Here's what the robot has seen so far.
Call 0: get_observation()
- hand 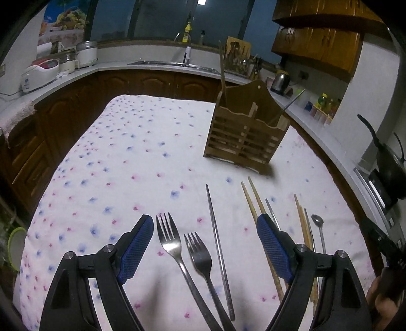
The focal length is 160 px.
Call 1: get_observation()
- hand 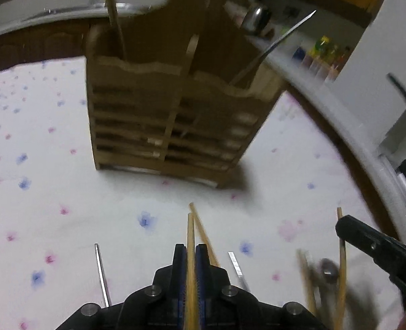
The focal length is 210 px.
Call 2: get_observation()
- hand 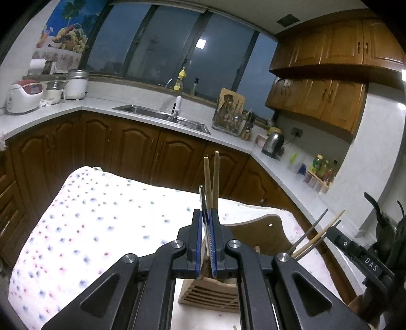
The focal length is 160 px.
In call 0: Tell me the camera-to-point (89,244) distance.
20.4cm

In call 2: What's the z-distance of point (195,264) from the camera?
6.8cm

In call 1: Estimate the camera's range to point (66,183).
21.9cm

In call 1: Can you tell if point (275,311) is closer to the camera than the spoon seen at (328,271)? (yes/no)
yes

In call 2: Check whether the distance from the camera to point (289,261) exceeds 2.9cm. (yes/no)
yes

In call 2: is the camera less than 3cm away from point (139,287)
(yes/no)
no

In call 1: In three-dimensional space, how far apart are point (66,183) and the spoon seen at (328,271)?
39.0cm

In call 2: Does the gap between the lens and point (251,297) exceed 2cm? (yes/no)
yes

